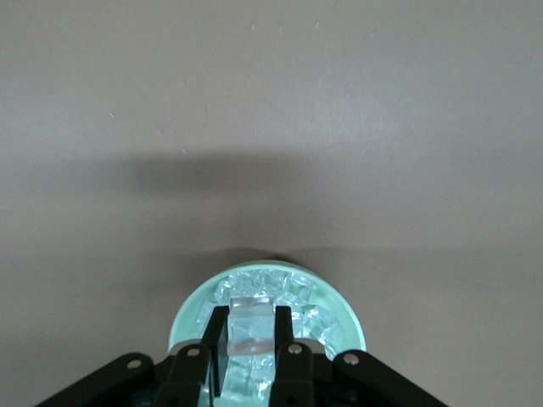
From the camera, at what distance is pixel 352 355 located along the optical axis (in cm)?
10.8

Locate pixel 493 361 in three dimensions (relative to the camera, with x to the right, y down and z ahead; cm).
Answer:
(18.5, 13.2, 27.4)

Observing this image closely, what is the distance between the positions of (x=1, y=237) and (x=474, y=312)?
15.61 inches

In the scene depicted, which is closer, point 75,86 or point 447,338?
point 75,86

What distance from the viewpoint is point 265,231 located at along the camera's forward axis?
0.26m

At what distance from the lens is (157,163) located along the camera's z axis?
0.26 m

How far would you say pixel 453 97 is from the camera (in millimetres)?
239

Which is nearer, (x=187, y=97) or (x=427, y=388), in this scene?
(x=187, y=97)

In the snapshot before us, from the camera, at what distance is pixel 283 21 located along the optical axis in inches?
9.21

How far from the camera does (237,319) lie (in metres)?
0.14

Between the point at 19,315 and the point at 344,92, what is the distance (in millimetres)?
329

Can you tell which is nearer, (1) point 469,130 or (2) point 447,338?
(1) point 469,130

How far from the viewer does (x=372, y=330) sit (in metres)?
0.27

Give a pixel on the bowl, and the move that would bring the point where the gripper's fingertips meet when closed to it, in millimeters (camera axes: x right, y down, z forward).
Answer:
(188,313), offset (-48, 16, 64)

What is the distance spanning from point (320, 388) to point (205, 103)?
0.677 ft

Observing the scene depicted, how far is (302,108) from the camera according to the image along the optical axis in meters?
0.24

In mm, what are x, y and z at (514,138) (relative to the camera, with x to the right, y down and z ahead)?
(180, -49, 242)

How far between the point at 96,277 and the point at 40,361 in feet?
0.33
